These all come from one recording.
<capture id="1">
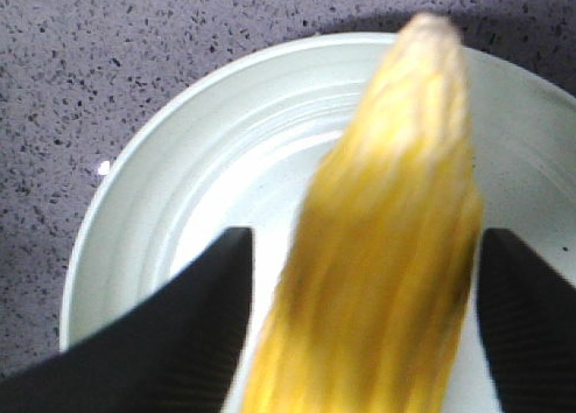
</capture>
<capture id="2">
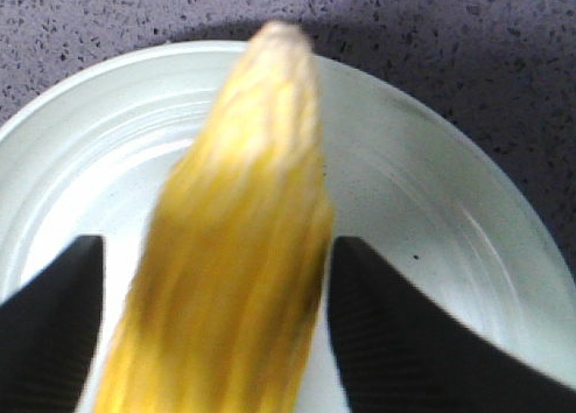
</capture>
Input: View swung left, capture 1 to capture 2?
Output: No
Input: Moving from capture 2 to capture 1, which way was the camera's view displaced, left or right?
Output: Left
